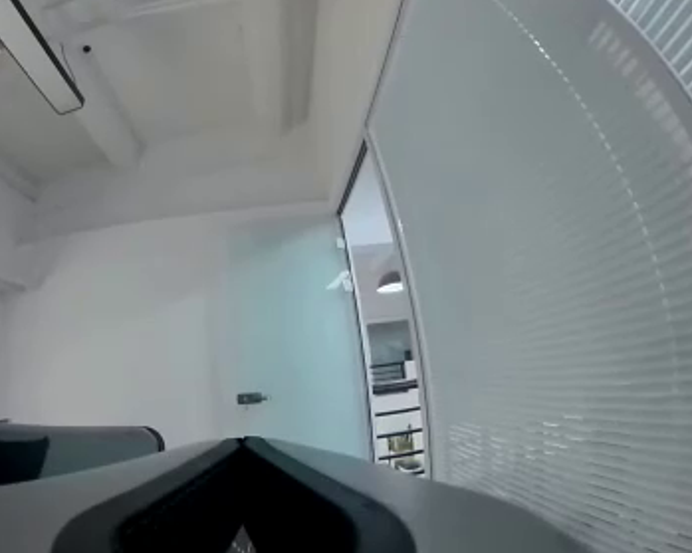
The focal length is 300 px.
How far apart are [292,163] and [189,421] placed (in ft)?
7.589

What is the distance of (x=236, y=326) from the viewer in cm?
205.0

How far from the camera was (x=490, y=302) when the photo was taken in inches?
34.61

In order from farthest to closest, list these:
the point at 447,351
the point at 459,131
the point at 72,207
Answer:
1. the point at 72,207
2. the point at 447,351
3. the point at 459,131

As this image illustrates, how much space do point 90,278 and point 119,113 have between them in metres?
1.529

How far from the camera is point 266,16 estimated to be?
168.3 cm

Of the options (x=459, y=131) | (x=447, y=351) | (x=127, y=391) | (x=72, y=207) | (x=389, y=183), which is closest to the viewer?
(x=459, y=131)

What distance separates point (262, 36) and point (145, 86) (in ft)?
3.500

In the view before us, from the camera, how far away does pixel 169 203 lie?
7.476 feet

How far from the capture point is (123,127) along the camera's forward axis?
6.930 ft

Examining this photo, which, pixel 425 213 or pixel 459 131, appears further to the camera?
pixel 425 213

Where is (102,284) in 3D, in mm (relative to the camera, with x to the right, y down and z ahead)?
(-1979, 42, 1931)

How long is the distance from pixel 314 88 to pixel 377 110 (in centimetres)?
131.3

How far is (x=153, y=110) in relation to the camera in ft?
7.011

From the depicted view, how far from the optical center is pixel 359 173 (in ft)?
6.322

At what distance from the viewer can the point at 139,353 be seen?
1841 mm

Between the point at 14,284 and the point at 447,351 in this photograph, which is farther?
the point at 14,284

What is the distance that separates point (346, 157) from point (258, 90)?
3.612 ft

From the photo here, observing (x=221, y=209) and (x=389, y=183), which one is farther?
(x=221, y=209)

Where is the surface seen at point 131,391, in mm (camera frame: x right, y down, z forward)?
(-1544, 871, 1744)

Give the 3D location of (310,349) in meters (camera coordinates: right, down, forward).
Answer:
(-0.240, 0.523, 2.109)

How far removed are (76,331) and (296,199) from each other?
7.218ft

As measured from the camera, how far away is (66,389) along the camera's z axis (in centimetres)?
161.3
